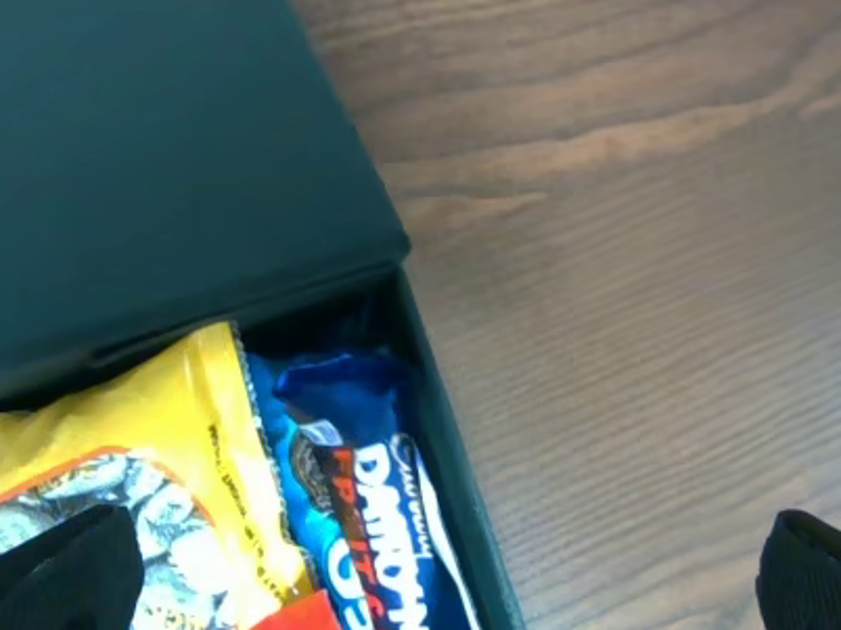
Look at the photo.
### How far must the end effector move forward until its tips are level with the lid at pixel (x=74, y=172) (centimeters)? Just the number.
10.2

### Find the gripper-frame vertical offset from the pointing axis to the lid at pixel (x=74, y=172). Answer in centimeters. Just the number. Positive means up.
2.6

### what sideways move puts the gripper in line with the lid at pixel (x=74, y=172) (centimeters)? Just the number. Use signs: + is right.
-9.6

